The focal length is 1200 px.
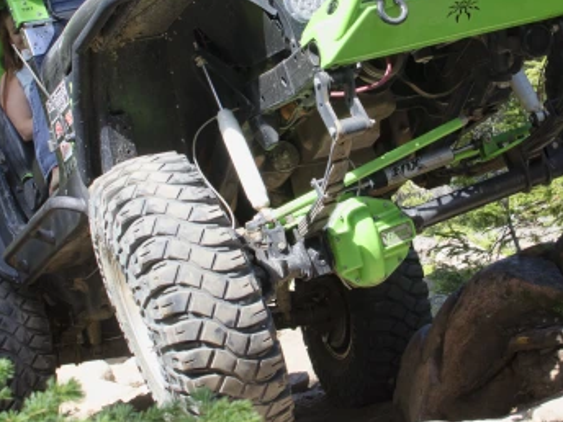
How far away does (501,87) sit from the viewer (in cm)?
522

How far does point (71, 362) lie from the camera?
7.43 meters

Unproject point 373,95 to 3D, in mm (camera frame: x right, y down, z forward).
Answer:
(394, -492, 5085)

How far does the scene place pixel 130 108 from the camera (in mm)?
5485

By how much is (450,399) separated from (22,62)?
298cm

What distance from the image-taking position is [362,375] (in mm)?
7242

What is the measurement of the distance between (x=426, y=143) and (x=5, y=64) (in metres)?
2.87

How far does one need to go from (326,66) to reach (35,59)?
208 centimetres

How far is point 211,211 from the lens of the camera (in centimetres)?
479

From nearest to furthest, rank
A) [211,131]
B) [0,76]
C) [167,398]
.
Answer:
[167,398], [211,131], [0,76]

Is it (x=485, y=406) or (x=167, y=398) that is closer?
(x=167, y=398)

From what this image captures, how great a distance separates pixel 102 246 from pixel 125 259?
0.33 metres

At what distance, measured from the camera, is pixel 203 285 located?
462cm

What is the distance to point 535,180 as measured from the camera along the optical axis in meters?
5.37

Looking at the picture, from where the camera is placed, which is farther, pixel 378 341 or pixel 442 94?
pixel 378 341

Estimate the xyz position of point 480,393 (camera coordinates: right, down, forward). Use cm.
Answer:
(108, 99, 660)

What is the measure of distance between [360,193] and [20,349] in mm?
2340

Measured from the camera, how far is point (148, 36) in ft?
17.4

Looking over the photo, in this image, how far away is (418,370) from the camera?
265 inches

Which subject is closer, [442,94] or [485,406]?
[442,94]

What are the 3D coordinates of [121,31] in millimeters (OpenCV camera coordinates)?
(-690, -774, 5134)

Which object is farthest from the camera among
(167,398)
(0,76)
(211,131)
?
(0,76)

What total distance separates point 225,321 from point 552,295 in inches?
100
